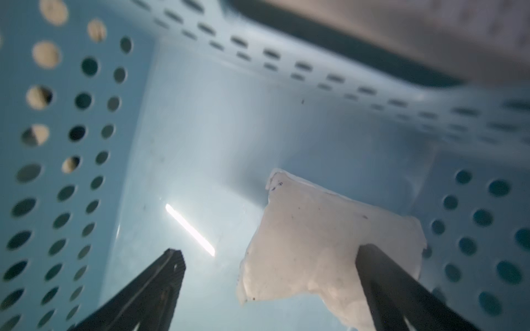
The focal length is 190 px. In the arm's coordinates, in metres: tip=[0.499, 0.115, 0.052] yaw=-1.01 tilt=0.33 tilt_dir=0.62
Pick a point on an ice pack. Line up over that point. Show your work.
Ice pack: at (309, 243)
Where the gripper would land: (266, 261)
Gap right in the picture ≈ 0.022 m
Gap up in the picture ≈ 0.009 m
Picture right, in the arm's axes = (cos(yaw), sin(yaw)) = (cos(-1.01), sin(-1.01)) = (0.532, -0.847)
Picture up, in the arm's axes = (-sin(yaw), cos(yaw)) = (0.847, 0.532)
Move = gap right · picture right + gap up · picture up = 0.022 · (0.532, -0.847) + 0.009 · (0.847, 0.532) = (0.019, -0.014) m
Target = tip + move = (0.499, 0.115) + (0.019, -0.014) = (0.518, 0.101) m
Distance to move = √(0.019² + (-0.014)²) = 0.024 m
Already lined up (within 0.02 m)? 0.024 ≥ 0.02, so no
